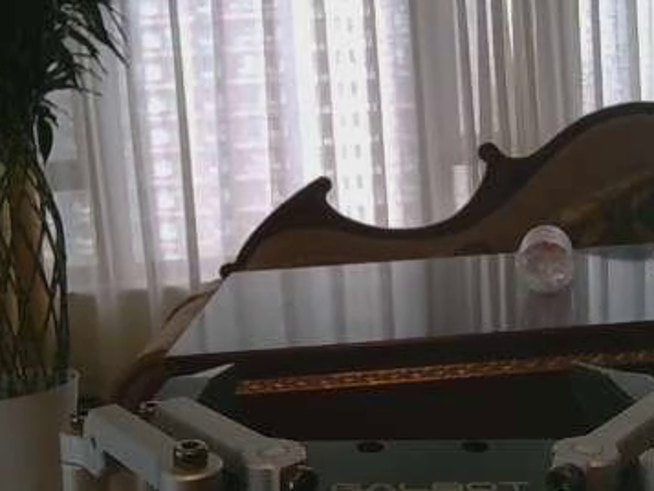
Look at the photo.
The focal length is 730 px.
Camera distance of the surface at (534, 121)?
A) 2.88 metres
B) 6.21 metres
A) 2.88 metres
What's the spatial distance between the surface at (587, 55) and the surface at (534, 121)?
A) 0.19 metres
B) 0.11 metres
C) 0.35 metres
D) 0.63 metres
C) 0.35 metres
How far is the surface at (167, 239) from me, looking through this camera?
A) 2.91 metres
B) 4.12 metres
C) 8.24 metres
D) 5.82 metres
A) 2.91 metres
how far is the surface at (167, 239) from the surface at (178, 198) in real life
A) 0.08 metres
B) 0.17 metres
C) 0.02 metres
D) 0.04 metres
B) 0.17 metres
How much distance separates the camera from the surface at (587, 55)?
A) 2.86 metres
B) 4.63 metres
A) 2.86 metres
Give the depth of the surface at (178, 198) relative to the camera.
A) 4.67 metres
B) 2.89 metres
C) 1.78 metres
B) 2.89 metres
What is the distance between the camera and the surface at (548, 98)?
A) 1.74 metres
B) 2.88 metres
B) 2.88 metres
